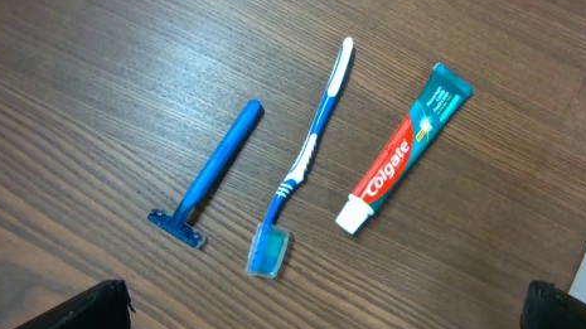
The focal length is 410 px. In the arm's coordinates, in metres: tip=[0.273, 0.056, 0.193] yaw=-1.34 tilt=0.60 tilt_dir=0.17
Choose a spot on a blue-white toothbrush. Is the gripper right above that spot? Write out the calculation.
Blue-white toothbrush: pixel (270, 242)
Spot straight below the gripper: (315, 242)
Gap right in the picture ≈ -0.032 m
Gap up in the picture ≈ 0.000 m
Picture right, in the arm's axes = (cos(yaw), sin(yaw)) = (cos(-1.34), sin(-1.34)) = (0.229, -0.973)
Picture up, in the arm's axes = (-sin(yaw), cos(yaw)) = (0.973, 0.229)
Move = gap right * picture right + gap up * picture up = -0.032 * (0.229, -0.973) + 0.000 * (0.973, 0.229) = (-0.007, 0.031) m
Goal = tip + move = (0.273, 0.056) + (-0.007, 0.031) = (0.266, 0.087) m
Length of the move = sqrt((-0.007)^2 + 0.031^2) = 0.032 m
Lined up (within 0.02 m)? 0.032 >= 0.02, so no
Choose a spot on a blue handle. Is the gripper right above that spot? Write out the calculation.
Blue handle: pixel (236, 135)
Spot straight below the gripper: (315, 242)
Gap right in the picture ≈ -0.057 m
Gap up in the picture ≈ 0.075 m
Picture right, in the arm's axes = (cos(yaw), sin(yaw)) = (cos(-1.34), sin(-1.34)) = (0.229, -0.973)
Picture up, in the arm's axes = (-sin(yaw), cos(yaw)) = (0.973, 0.229)
Move = gap right * picture right + gap up * picture up = -0.057 * (0.229, -0.973) + 0.075 * (0.973, 0.229) = (0.060, 0.073) m
Goal = tip + move = (0.273, 0.056) + (0.060, 0.073) = (0.333, 0.129) m
Length of the move = sqrt(0.060^2 + 0.073^2) = 0.094 m
Lined up (within 0.02 m)? 0.094 >= 0.02, so no
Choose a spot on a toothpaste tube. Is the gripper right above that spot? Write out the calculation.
Toothpaste tube: pixel (446, 92)
Spot straight below the gripper: (315, 242)
Gap right in the picture ≈ 0.097 m
Gap up in the picture ≈ 0.111 m
Picture right, in the arm's axes = (cos(yaw), sin(yaw)) = (cos(-1.34), sin(-1.34)) = (0.229, -0.973)
Picture up, in the arm's axes = (-sin(yaw), cos(yaw)) = (0.973, 0.229)
Move = gap right * picture right + gap up * picture up = 0.097 * (0.229, -0.973) + 0.111 * (0.973, 0.229) = (0.130, -0.069) m
Goal = tip + move = (0.273, 0.056) + (0.130, -0.069) = (0.403, -0.013) m
Length of the move = sqrt(0.130^2 + (-0.069)^2) = 0.147 m
Lined up (within 0.02 m)? 0.147 >= 0.02, so no
